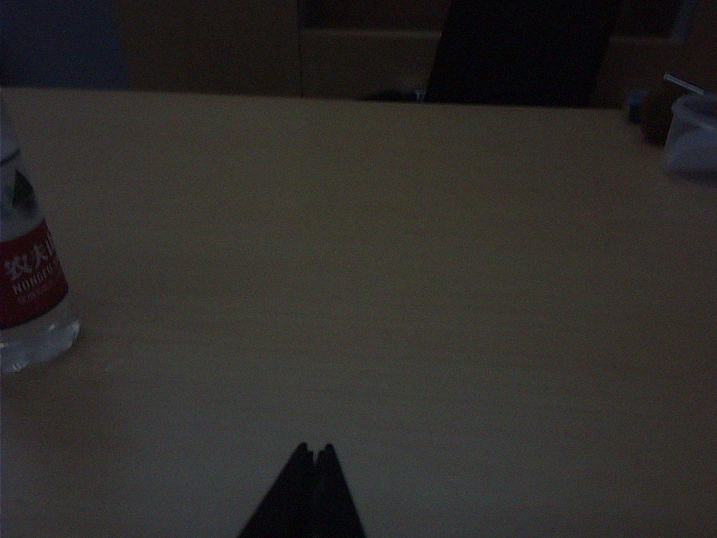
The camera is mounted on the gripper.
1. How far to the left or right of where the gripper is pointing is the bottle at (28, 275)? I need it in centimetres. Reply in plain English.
Best guess: 18.0 cm to the left.
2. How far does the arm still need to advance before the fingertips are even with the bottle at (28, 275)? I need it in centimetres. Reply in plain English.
Estimated 17.2 cm.
